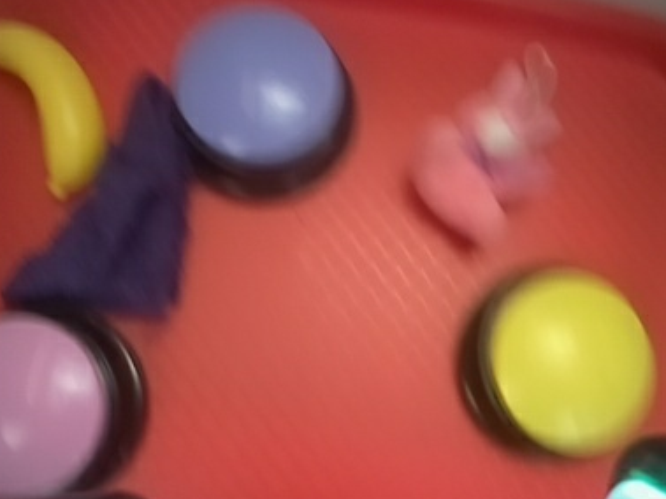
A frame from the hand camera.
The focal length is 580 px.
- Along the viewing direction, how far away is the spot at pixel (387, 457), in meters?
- roughly 0.25 m
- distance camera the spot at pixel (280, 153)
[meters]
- roughly 0.26 m
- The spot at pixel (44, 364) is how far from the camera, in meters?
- roughly 0.23 m
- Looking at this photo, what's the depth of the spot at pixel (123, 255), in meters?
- roughly 0.26 m
